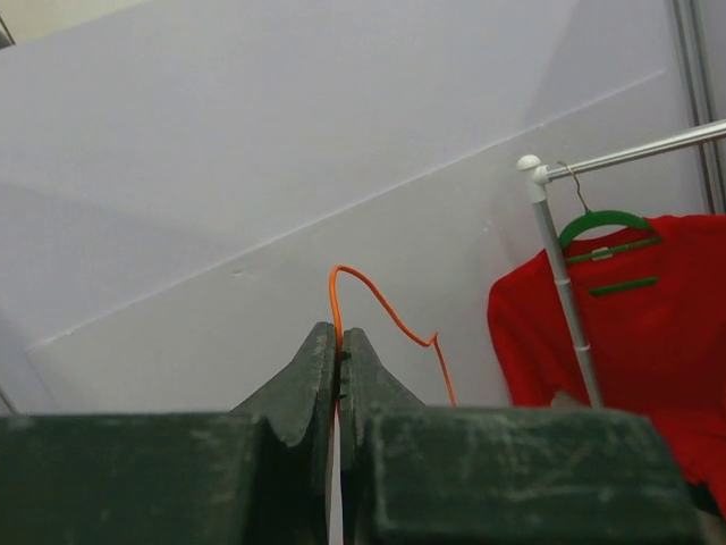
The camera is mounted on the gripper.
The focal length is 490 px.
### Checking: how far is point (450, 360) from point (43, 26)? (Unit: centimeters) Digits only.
78.0

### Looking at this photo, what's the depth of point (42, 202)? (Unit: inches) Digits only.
24.3

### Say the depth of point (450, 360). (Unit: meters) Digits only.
0.836

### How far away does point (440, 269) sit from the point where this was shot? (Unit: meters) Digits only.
0.805

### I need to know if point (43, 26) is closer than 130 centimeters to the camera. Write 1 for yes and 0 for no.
1

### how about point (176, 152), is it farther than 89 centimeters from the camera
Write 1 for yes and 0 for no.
0

